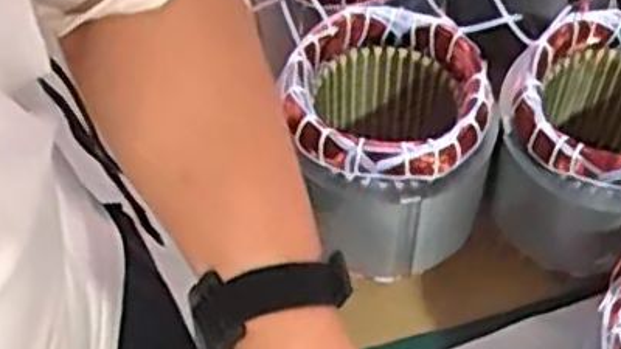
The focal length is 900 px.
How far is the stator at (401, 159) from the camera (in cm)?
66.6
